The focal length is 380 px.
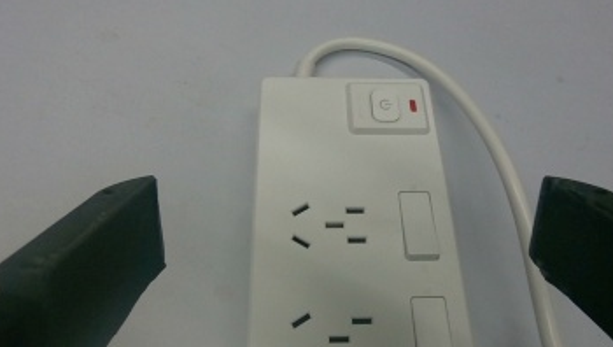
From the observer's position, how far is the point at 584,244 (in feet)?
0.252

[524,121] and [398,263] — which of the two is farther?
[524,121]

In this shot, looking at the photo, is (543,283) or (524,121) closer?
(543,283)

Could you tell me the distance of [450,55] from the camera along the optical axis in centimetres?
22.8

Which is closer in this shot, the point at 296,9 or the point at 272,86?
the point at 272,86

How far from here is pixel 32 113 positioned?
0.204m

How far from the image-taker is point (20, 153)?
19.5 centimetres

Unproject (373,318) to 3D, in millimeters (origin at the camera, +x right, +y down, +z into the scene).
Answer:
(26, 55, 146)

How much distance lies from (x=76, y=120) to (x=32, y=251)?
0.548 ft

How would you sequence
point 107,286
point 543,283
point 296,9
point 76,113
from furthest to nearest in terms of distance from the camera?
point 296,9 > point 76,113 > point 543,283 > point 107,286

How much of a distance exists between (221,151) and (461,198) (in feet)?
0.411

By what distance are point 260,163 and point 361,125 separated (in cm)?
5.0

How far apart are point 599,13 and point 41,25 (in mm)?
355

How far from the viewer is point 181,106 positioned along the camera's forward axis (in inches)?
8.22

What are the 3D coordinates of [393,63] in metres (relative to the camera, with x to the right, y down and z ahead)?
(0.051, -0.065, 0.223)

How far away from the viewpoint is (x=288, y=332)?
5.66 inches

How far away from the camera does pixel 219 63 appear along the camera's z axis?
22.1 cm

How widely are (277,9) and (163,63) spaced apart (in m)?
0.078

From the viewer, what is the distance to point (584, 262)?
78mm

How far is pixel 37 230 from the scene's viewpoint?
17.9 cm

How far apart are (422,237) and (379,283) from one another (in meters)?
0.026

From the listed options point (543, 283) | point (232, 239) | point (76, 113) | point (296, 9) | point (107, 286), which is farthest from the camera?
point (296, 9)

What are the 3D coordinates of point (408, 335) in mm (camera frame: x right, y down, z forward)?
(39, 61, 144)
